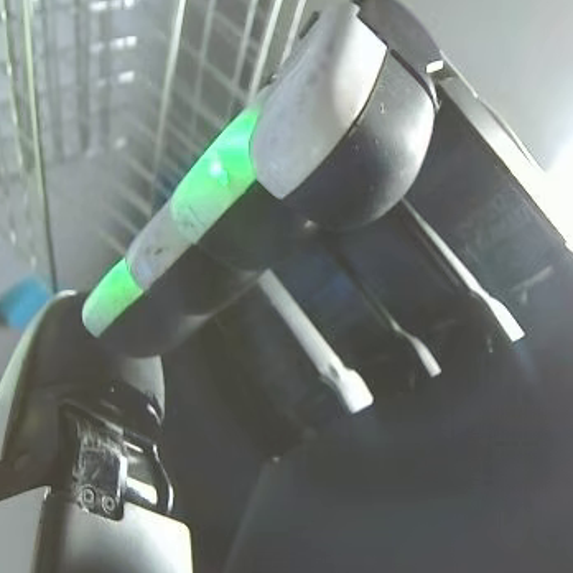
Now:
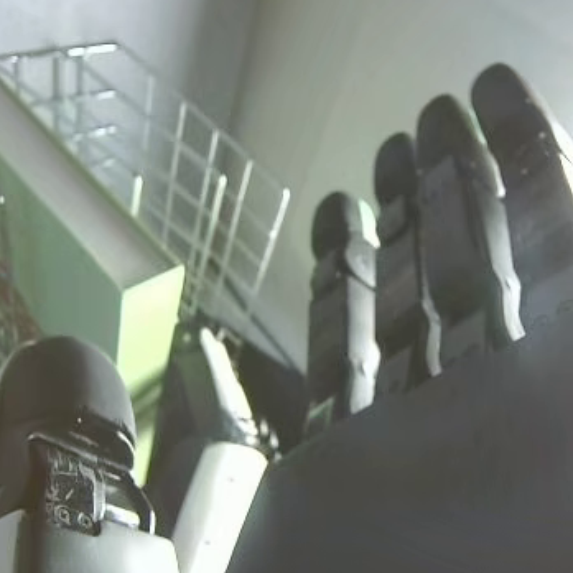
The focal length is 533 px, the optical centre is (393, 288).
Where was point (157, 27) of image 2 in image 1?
out of view
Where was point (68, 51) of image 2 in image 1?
out of view
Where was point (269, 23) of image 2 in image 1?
out of view
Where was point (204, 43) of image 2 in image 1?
out of view
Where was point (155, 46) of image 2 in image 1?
out of view
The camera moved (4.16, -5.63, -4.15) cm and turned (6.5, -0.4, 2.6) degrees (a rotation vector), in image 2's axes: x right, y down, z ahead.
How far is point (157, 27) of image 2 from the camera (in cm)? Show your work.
Same point in image 1: out of view, so can't triangulate
Depth by eye ≈ 33.0 cm
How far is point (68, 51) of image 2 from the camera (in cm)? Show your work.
Same point in image 1: out of view, so can't triangulate
Depth by eye ≈ 29.2 cm
